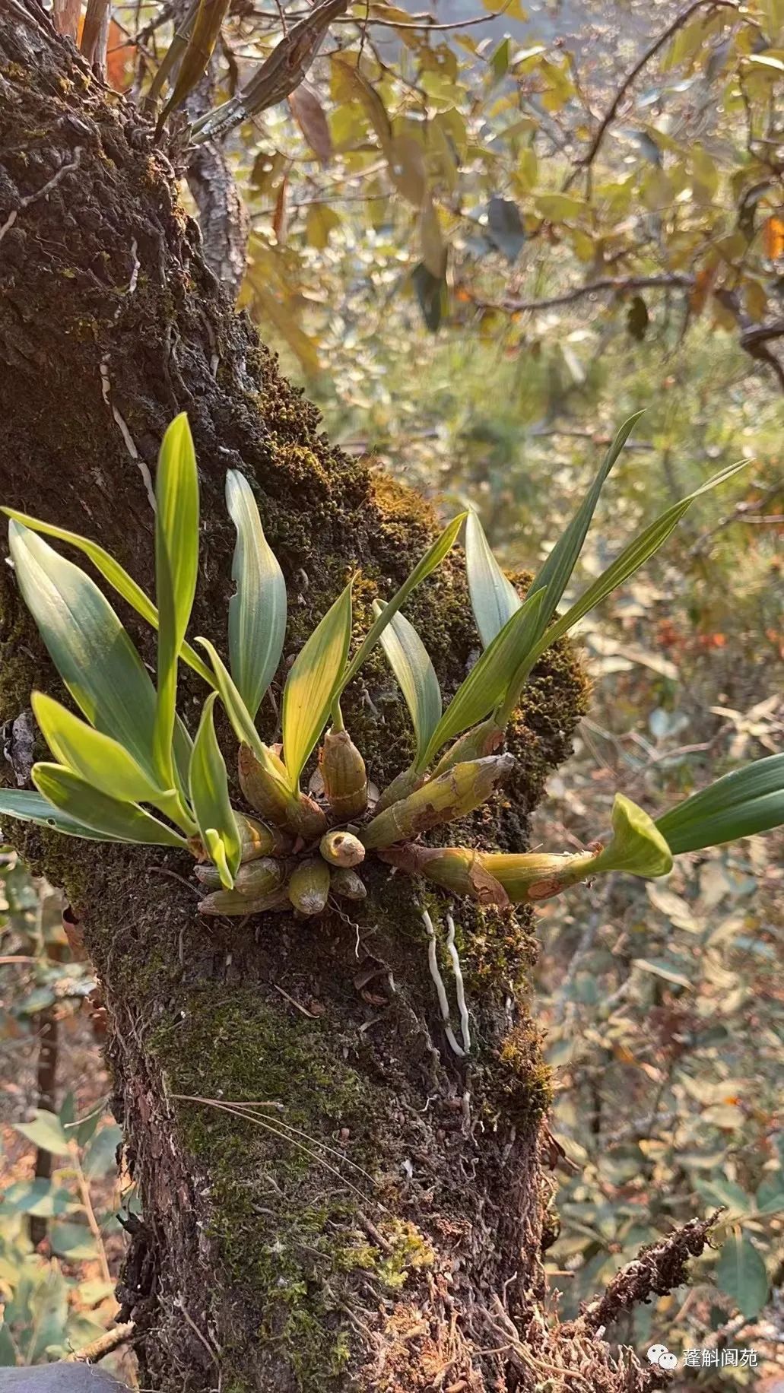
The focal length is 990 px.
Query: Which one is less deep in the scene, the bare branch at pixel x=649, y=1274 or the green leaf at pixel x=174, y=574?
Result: The green leaf is closer.
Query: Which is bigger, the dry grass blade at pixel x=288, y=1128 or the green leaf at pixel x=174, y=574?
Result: The green leaf is the bigger object.
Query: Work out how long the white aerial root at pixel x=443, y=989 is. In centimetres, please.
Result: 5.6 cm.
